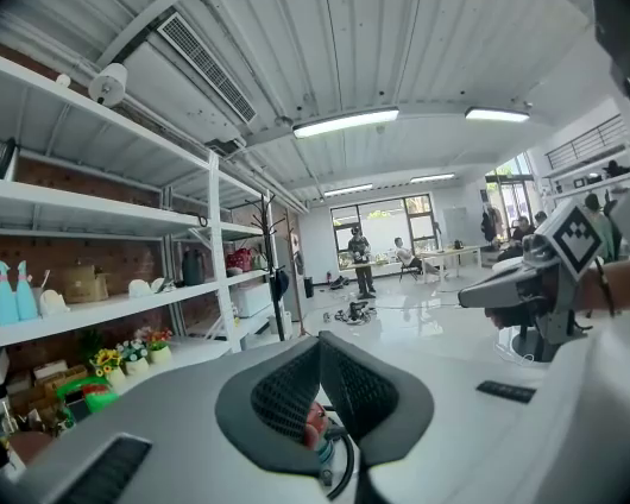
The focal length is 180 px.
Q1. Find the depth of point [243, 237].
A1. Looks like 209 cm.

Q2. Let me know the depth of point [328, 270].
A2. Close to 542 cm.

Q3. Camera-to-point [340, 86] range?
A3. Somewhere near 151 cm.

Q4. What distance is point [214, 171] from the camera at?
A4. About 116 cm.

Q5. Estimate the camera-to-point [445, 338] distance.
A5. Looks like 160 cm.

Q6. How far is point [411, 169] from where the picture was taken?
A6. 349 cm from the camera.

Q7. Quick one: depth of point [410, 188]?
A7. Its depth is about 499 cm.

